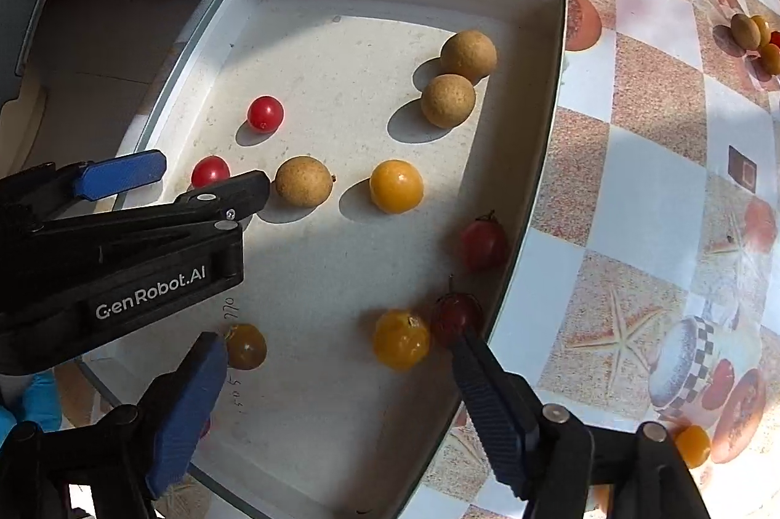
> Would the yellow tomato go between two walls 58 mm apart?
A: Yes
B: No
A
